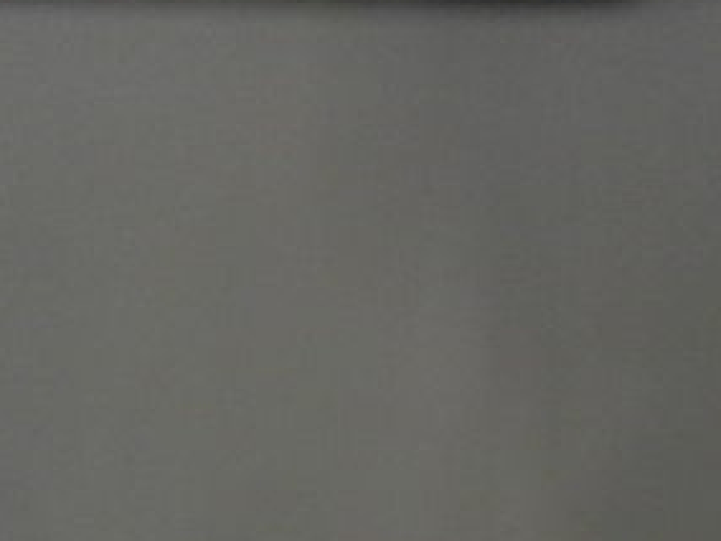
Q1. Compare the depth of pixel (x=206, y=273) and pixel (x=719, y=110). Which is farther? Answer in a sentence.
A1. Of pixel (x=206, y=273) and pixel (x=719, y=110), the more remote from the camera is pixel (x=206, y=273).

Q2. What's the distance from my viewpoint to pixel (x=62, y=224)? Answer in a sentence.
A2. The distance from the camera to pixel (x=62, y=224) is 0.407 m.

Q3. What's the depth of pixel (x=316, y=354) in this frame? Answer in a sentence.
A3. The distance between the lens and pixel (x=316, y=354) is 0.363 m.

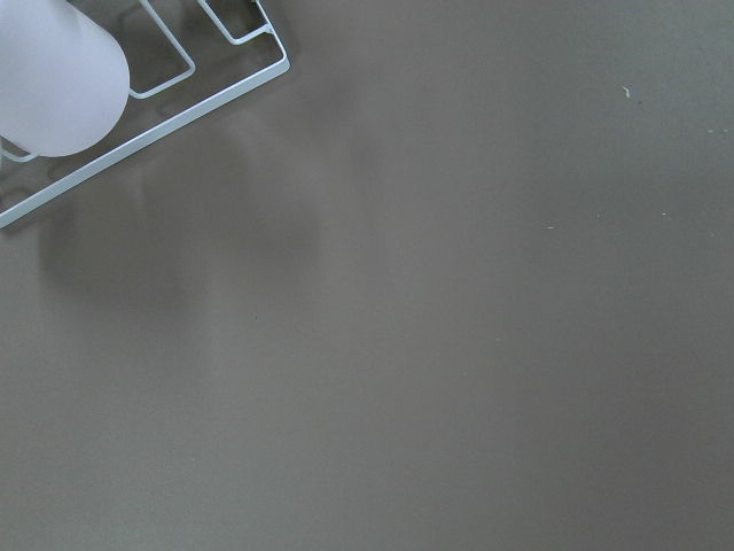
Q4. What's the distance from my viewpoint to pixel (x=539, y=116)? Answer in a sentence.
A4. The distance from the camera to pixel (x=539, y=116) is 0.355 m.

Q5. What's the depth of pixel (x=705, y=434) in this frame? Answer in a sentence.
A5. The distance between the lens and pixel (x=705, y=434) is 0.337 m.

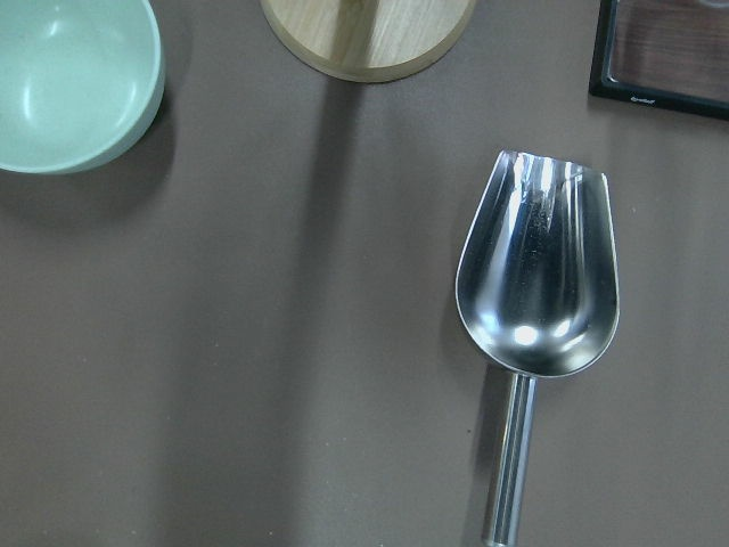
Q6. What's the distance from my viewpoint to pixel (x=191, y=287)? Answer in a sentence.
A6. The distance from the camera to pixel (x=191, y=287) is 0.341 m.

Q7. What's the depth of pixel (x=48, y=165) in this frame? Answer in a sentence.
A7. The distance between the lens and pixel (x=48, y=165) is 0.307 m.

